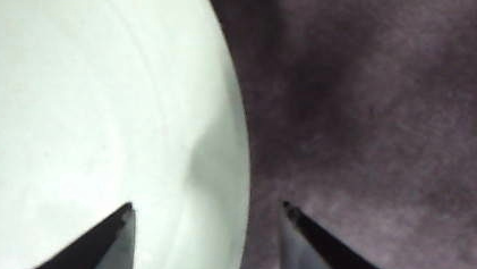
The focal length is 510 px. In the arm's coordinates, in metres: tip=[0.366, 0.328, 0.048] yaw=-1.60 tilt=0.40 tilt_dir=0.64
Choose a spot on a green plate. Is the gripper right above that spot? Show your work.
Green plate: pixel (14, 97)
Where the gripper would land: (238, 214)
Gap right in the picture ≈ -0.076 m
Gap up in the picture ≈ 0.032 m
Picture right, in the arm's axes = (cos(yaw), sin(yaw)) = (cos(-1.60), sin(-1.60)) = (-0.029, -1.000)
Picture up, in the arm's axes = (-sin(yaw), cos(yaw)) = (1.000, -0.029)
Move = gap right · picture right + gap up · picture up = -0.076 · (-0.029, -1.000) + 0.032 · (1.000, -0.029) = (0.034, 0.075) m
Target = tip + move = (0.366, 0.328) + (0.034, 0.075) = (0.400, 0.403) m
Length of the move = √(0.034² + 0.075²) = 0.082 m
Lined up (within 0.02 m)? 0.082 ≥ 0.02, so no
